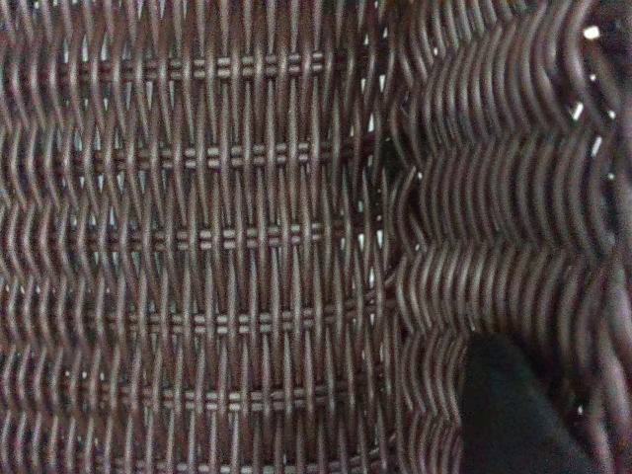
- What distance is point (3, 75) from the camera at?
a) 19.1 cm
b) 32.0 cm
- a
